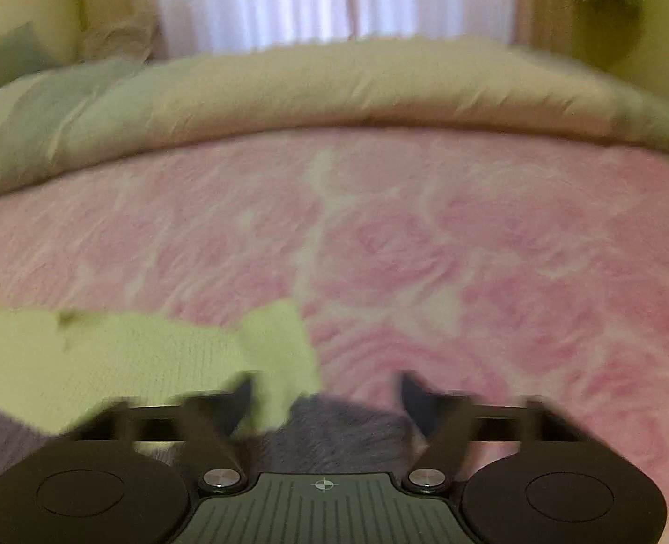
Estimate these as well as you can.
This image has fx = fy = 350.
Give me the direct distance from pixel <351, 74> to the cream-and-purple knitted sweater seen at <114, 357>. (Unit: mm) A rough figure will do. Tell me briefly.
523 mm or so.
Tell me how far into the scene pixel <93, 340> sits, measured from the camera. (Unit: mm) A rough figure will do. Answer in a sentence.
It's 193 mm away.
